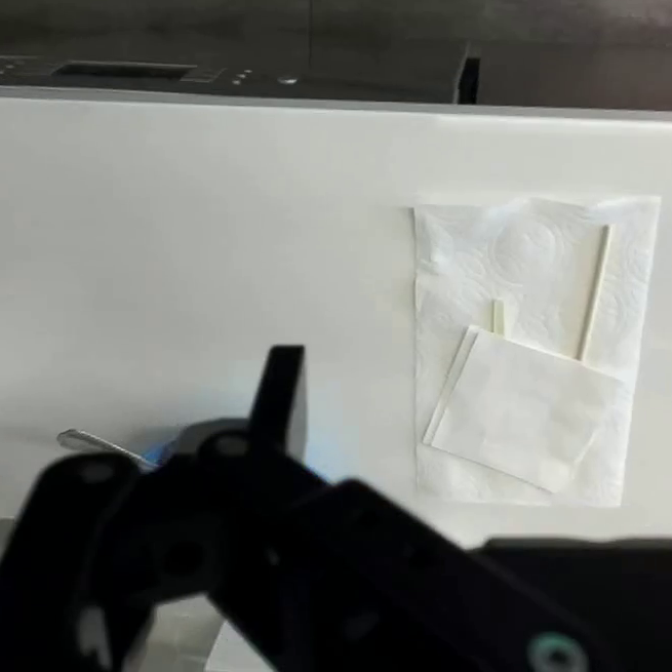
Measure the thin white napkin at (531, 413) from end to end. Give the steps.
Real span ≈ 12.8 cm
Endpoints: (447, 382), (593, 437)
Span in pixels = sqrt((593 - 447)^2 + (437 - 382)^2) = 156 px
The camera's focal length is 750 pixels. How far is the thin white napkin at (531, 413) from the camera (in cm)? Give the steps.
Distance from the camera = focal length * real span / span in pixels = 750 * 12.8 / 156 = 61.5 cm
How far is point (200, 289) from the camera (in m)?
0.633
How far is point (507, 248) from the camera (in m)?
0.575
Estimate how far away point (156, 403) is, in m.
0.687
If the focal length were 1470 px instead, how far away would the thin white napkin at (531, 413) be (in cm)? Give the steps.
Distance from the camera = focal length * real span / span in pixels = 1470 * 12.8 / 156 = 120.6 cm
